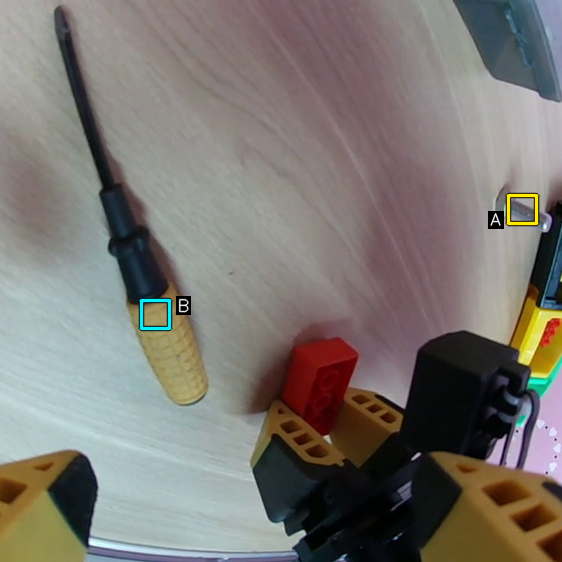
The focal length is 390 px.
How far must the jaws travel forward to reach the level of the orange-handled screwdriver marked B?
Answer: 6.0 centimetres
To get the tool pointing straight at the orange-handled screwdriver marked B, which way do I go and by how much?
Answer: left 3.6 centimetres; up 1.3 centimetres
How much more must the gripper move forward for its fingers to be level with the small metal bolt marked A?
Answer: 18.8 centimetres
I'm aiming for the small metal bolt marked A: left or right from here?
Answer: right
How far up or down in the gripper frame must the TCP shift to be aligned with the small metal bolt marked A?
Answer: up 2.8 centimetres
